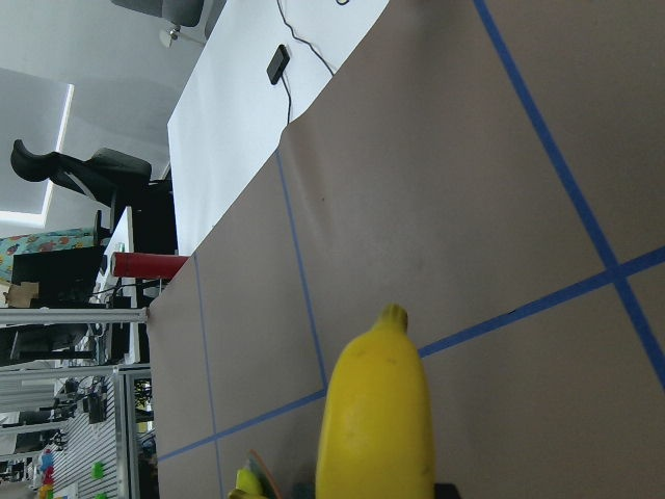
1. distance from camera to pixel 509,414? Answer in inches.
Approximately 16.5 inches.
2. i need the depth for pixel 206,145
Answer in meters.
Approximately 1.369 meters.
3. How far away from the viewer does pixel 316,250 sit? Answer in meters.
Approximately 0.686 meters.
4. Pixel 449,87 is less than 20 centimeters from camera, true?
Nope.
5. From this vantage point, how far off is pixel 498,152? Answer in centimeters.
Approximately 44.8 centimeters.
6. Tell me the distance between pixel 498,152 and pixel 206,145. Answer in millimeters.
Approximately 1076 millimeters.
